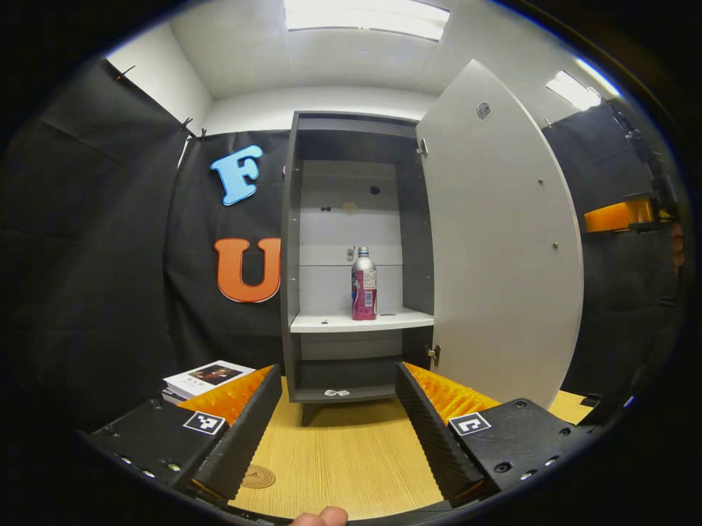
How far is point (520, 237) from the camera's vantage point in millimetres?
261

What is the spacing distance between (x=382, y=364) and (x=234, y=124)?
1.55 meters

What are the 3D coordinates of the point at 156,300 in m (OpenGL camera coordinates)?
(-0.754, -0.163, -0.663)

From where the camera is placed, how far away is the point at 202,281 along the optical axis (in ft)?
2.61

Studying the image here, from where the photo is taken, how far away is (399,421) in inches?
18.45

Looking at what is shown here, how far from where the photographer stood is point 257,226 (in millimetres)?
897

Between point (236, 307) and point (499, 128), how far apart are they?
0.98 meters

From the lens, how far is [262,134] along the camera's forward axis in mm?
1001

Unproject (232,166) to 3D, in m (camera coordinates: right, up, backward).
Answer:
(-0.561, 0.525, -0.929)

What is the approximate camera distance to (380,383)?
0.51 meters

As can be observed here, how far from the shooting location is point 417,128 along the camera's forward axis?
54.2cm

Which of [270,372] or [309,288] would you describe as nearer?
[270,372]

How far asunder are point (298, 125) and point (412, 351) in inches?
30.84

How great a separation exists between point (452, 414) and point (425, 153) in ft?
2.00

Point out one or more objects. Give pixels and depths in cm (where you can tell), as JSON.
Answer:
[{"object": "pink label", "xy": [364, 286], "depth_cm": 52.8}, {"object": "round coaster", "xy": [258, 477]}, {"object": "grey cabinet", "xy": [291, 219], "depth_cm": 50.2}, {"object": "table", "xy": [348, 453]}]

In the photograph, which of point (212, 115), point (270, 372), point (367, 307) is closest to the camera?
point (270, 372)

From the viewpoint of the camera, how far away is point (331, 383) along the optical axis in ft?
1.69

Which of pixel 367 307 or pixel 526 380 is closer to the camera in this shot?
pixel 526 380
